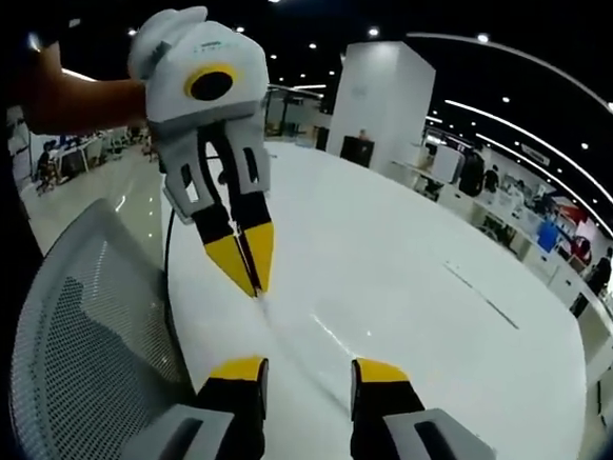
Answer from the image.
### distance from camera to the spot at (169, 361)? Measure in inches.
~7.6 in.

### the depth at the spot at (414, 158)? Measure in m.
~2.268 m.

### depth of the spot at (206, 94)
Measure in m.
~0.099 m.

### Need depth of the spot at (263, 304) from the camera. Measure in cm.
~29.9 cm.

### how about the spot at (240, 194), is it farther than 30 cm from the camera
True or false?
False.

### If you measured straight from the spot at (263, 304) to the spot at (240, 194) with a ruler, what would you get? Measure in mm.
~197 mm.

